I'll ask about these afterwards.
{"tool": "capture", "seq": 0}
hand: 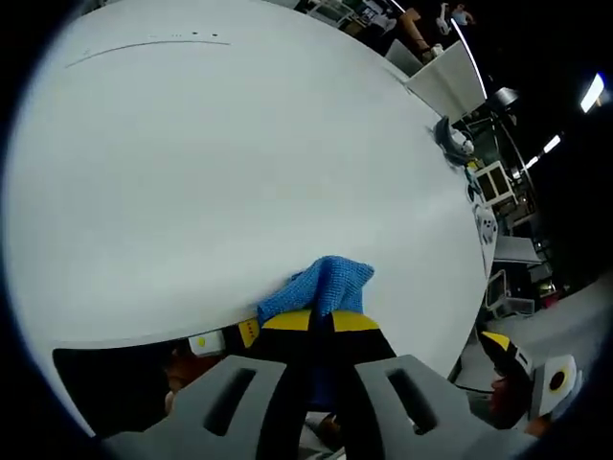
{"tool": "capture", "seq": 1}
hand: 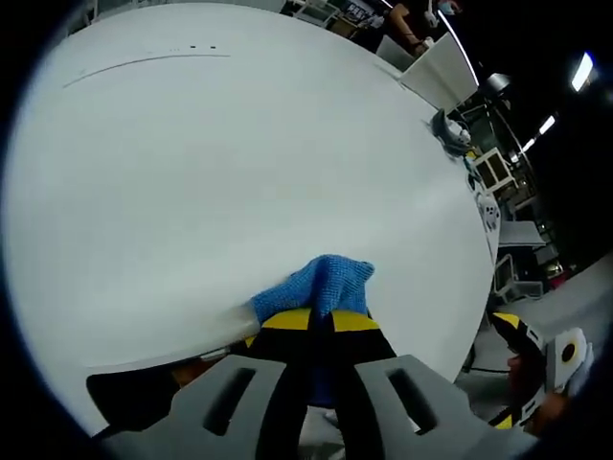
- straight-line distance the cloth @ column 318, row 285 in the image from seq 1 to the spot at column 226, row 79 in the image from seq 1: 25.4 cm
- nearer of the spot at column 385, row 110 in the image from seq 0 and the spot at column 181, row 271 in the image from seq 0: The spot at column 181, row 271 in the image from seq 0
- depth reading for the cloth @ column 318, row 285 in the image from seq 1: 12.0 cm
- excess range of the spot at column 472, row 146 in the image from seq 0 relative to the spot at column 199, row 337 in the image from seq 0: 68.1 cm
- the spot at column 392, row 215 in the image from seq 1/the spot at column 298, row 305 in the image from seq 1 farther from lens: The spot at column 392, row 215 in the image from seq 1
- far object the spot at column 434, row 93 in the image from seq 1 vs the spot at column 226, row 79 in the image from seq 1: The spot at column 434, row 93 in the image from seq 1
